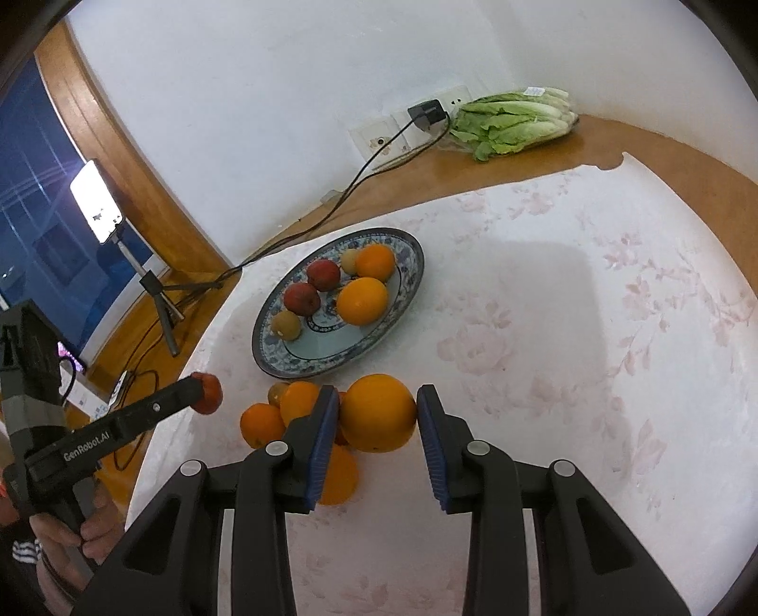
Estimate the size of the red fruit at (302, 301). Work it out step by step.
Physical span ≈ 2.9 cm
Opposite edges: (302, 282), (302, 315)
Span in pixels = 315 − 282 = 33 px
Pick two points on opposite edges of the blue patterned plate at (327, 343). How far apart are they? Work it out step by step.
Physical span ≈ 17.2 cm
Opposite edges: (260, 367), (415, 238)
Span in pixels = √((415 − 260)² + (367 − 238)²) = 202 px
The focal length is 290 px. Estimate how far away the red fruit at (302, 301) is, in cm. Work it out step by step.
Distance = focal length × physical span ÷ span in pixels = 290 × 2.9 ÷ 33 = 25.5 cm
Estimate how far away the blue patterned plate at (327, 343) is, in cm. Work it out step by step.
Distance = focal length × physical span ÷ span in pixels = 290 × 17.2 ÷ 202 = 24.7 cm
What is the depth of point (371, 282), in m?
0.21
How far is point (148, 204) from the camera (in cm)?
37.2
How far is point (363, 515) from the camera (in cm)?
13.2
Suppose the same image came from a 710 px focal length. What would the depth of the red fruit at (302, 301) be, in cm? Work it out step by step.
Distance = focal length × physical span ÷ span in pixels = 710 × 2.9 ÷ 33 = 62.4 cm
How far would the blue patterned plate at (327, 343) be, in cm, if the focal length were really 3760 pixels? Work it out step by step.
Distance = focal length × physical span ÷ span in pixels = 3760 × 17.2 ÷ 202 = 320.2 cm
